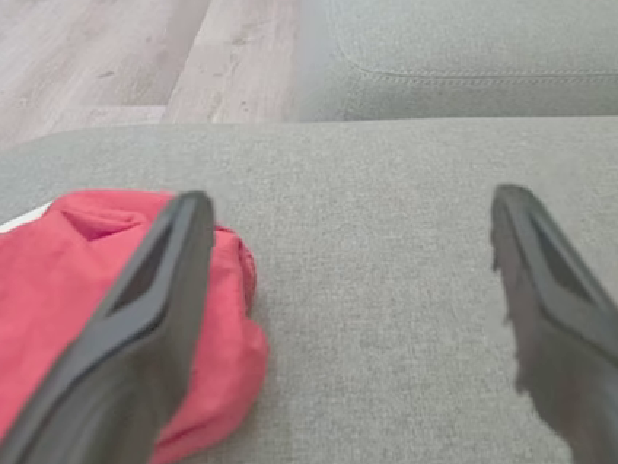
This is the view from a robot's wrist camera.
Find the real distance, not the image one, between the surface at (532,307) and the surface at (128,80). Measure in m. About 1.421 metres.
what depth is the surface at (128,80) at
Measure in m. About 1.414 metres.
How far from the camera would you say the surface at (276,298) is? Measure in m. About 0.317 metres.
